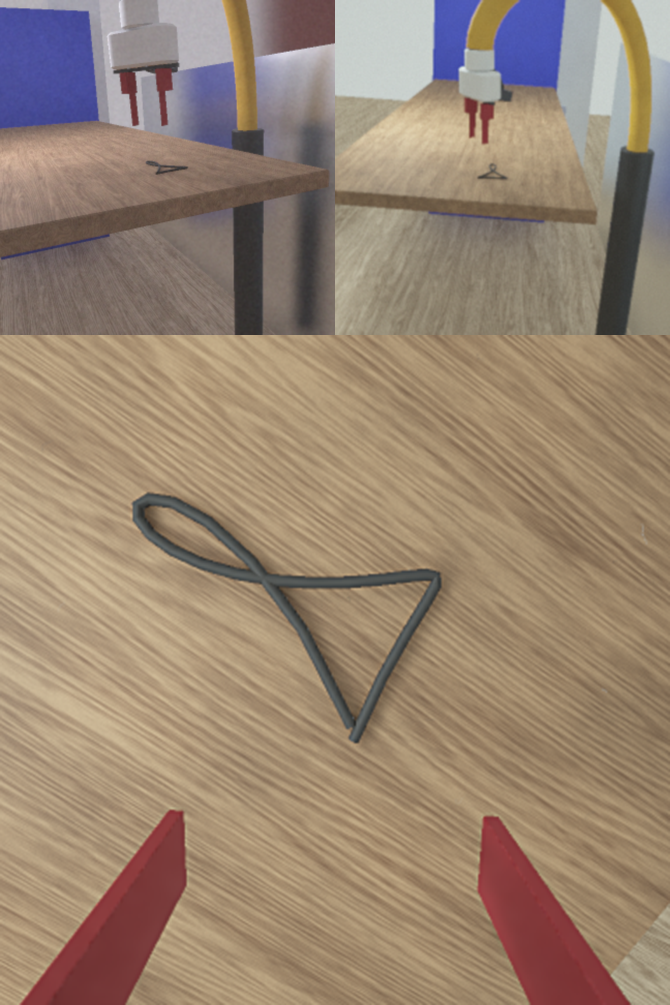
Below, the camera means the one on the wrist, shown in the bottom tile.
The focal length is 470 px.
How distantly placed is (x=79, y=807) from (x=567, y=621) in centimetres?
19.0

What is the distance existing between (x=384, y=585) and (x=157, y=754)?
0.10m

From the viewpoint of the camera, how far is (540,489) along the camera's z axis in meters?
0.16

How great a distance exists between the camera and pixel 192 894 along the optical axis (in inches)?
7.07

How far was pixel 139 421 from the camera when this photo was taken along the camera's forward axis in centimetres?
15.7

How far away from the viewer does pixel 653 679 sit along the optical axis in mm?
170

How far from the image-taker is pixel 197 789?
174 mm

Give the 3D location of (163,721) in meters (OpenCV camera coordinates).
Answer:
(-0.062, 0.019, 0.171)

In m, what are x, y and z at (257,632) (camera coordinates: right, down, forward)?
(-0.028, -0.013, 0.167)

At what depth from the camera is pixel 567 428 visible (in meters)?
0.16

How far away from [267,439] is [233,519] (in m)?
0.03

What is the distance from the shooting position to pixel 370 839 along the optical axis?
0.582 feet

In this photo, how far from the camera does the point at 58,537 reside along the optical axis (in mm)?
162

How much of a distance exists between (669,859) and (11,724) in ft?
0.82

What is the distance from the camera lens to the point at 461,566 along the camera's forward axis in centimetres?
16.4

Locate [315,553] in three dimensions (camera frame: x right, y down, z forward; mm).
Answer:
(-7, -40, 163)
